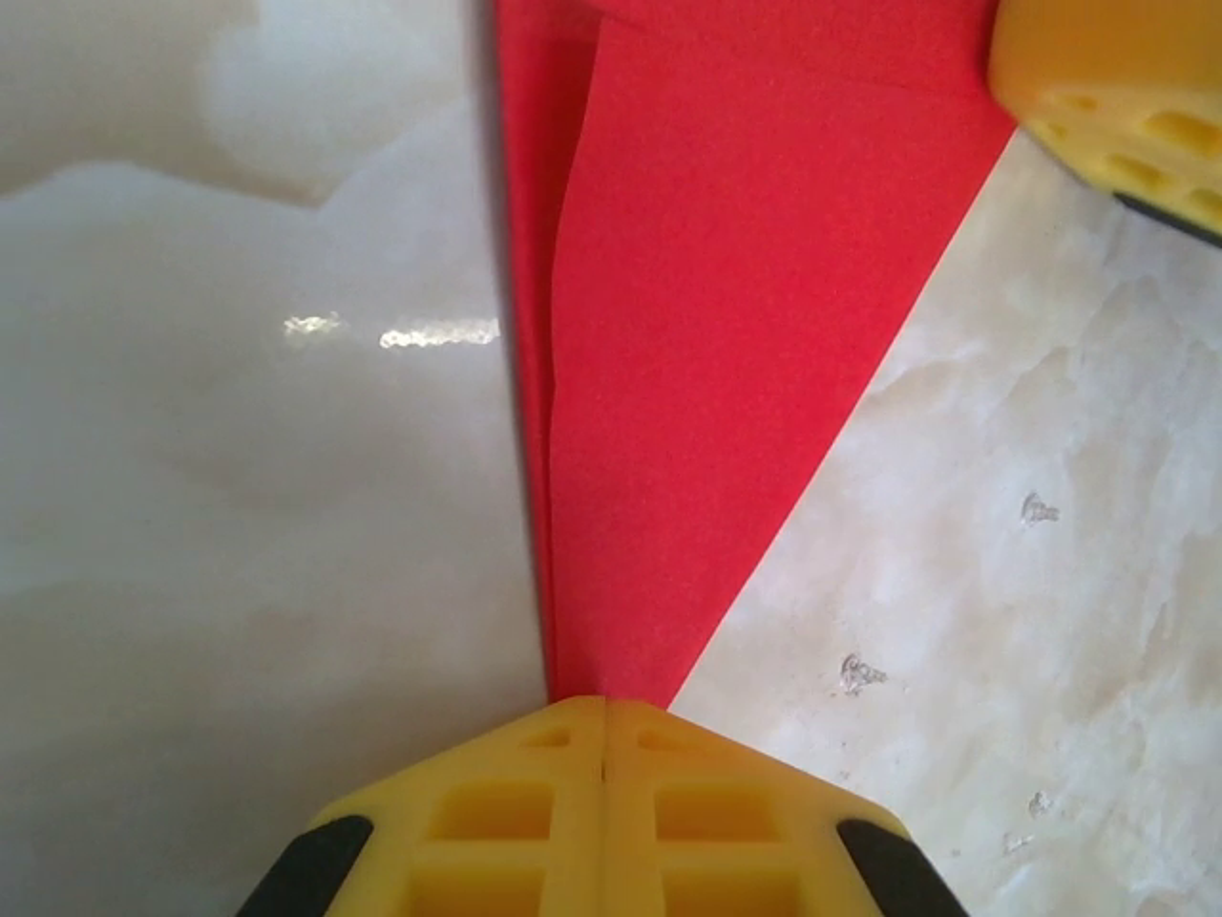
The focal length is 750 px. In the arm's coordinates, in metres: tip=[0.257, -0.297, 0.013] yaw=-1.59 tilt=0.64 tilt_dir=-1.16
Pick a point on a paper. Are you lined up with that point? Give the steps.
Paper: pixel (726, 325)
Going straight down, the gripper lands at: (593, 729)
Offset right in the picture ≈ 0.017 m
Offset up in the picture ≈ 0.050 m
Picture right, in the arm's axes = (cos(yaw), sin(yaw)) = (cos(-1.59), sin(-1.59)) = (-0.019, -1.000)
Picture up, in the arm's axes = (-sin(yaw), cos(yaw)) = (1.000, -0.019)
Move = offset right * picture right + offset up * picture up = 0.017 * (-0.019, -1.000) + 0.050 * (1.000, -0.019) = (0.050, -0.018) m
New position = tip + move = (0.257, -0.297) + (0.050, -0.018) = (0.307, -0.315) m
Distance to move = sqrt(0.050^2 + (-0.018)^2) = 0.053 m
Lined up (within 0.02 m)? 0.053 >= 0.02, so no
